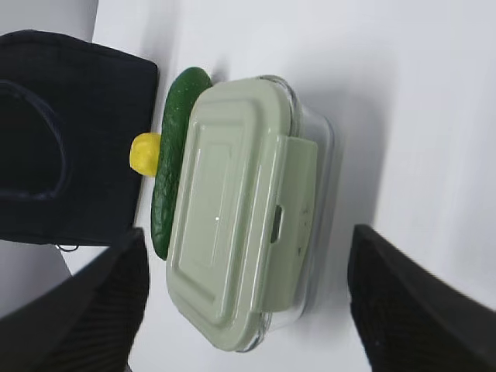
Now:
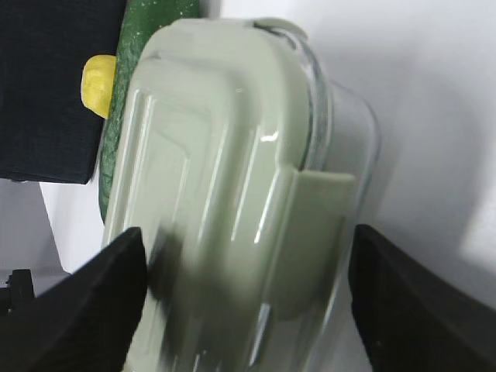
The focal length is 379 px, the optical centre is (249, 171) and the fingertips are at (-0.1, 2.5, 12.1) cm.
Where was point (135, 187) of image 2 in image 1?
[195, 173]
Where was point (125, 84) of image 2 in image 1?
[170, 140]
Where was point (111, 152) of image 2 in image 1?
[162, 189]
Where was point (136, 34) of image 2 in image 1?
[176, 109]
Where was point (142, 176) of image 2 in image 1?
[201, 167]
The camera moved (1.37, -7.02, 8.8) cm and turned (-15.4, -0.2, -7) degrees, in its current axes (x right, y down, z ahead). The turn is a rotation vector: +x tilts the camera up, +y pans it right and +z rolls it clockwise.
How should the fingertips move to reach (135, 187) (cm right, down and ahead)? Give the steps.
In image 1: (195, 173)
Lens distortion: small
With the camera's turn undone = (195, 173) rotated by (15.4, 0.2, 7) degrees = (201, 62)
Disparity in y = 62 − 187 = -125 px
Pixels from centre = 62 − 171 = -109 px
Depth = (focal length × move down − pixels from centre × move ahead) ÷ disparity = (379 × (-7.02) − (-109) × 8.8) ÷ (-125) = (-2660.58 − (-959.2)) ÷ (-125) = -1701.38 ÷ (-125) = 13.6 cm
Right of the camera = (x − centre x) × depth ÷ focal length = (135 − 249) × 13.6 ÷ 379 = -4.1 cm
Down from the camera = (y − centre y) × depth ÷ focal length = (187 − 171) × 13.6 ÷ 379 = 0.6 cm
From the fingertips = (right, down, depth) − fingertips = (-4.1, 0.6, 13.6) − (-0.1, 2.5, 12.1) = (-4.0, -1.9, 1.5) cm
Is that point where the fingertips would close? no
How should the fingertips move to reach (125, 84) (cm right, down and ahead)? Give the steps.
In image 1: (170, 140)
Lens distortion: small
With the camera's turn undone = (170, 140) rotated by (15.4, 0.2, 7) degrees = (177, 23)
Disparity in y = 23 − 84 = -61 px
Pixels from centre = 23 − 171 = -148 px
Depth = (focal length × move down − pixels from centre × move ahead) ÷ disparity = (379 × (-7.02) − (-148) × 8.8) ÷ (-61) = (-2660.58 − (-1302.4)) ÷ (-61) = -1358.18 ÷ (-61) = 22.3 cm
Right of the camera = (x − centre x) × depth ÷ focal length = (125 − 249) × 22.3 ÷ 379 = -7.3 cm
Down from the camera = (y − centre y) × depth ÷ focal length = (84 − 171) × 22.3 ÷ 379 = -5.1 cm
From the fingertips = (right, down, depth) − fingertips = (-7.3, -5.1, 22.3) − (-0.1, 2.5, 12.1) = (-7.2, -7.6, 10.2) cm
Is that point where the fingertips would close? no
